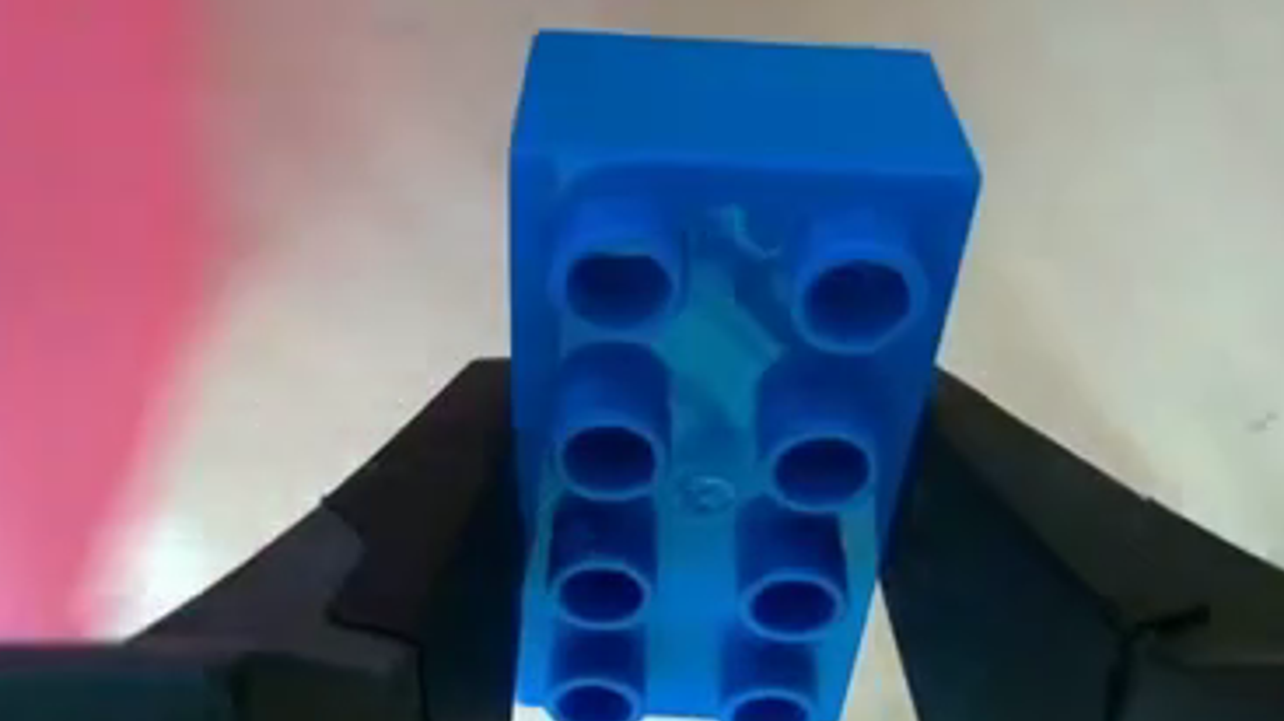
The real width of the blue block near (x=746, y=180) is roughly 3.0 cm.
